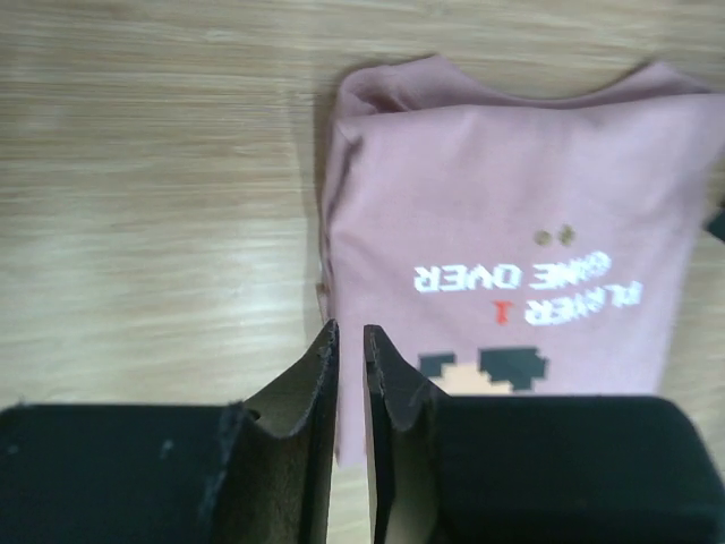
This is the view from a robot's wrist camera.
Of the spot at pixel (x=670, y=376) and the spot at pixel (x=296, y=320), the one in front from the camera's view is the spot at pixel (x=296, y=320).
In this photo, of the spot at pixel (x=210, y=247) and the spot at pixel (x=693, y=321), the more distant one is the spot at pixel (x=693, y=321).
The camera is separated from the spot at pixel (x=378, y=343) by 12 cm.
